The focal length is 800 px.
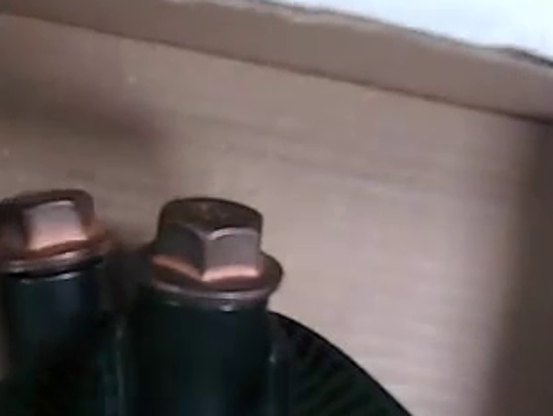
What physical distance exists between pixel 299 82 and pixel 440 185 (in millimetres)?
30

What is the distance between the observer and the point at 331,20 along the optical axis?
87mm

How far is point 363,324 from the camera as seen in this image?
14.1cm

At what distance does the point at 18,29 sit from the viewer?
4.86 inches

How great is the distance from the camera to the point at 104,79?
12.7 cm

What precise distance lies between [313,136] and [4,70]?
5.1 centimetres

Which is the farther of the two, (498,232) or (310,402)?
(498,232)

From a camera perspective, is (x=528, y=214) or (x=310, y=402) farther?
(x=528, y=214)

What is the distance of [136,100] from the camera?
0.128 m

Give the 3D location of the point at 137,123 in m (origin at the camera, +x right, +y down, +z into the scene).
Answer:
(-0.023, -0.014, 0.129)

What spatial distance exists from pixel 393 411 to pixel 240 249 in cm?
2.9

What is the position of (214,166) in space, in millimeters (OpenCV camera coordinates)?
(-10, -7, 132)

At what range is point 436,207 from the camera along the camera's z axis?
5.51 inches

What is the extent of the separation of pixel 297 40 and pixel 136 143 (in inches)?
1.56

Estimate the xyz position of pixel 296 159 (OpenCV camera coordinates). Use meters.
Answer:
(0.003, -0.008, 0.134)

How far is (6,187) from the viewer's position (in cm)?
12.7

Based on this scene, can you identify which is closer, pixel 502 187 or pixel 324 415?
pixel 324 415

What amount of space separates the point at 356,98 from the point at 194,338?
5.0 centimetres

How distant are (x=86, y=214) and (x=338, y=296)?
0.047m

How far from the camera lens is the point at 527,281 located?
0.144 m

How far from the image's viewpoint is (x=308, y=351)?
11.5 centimetres
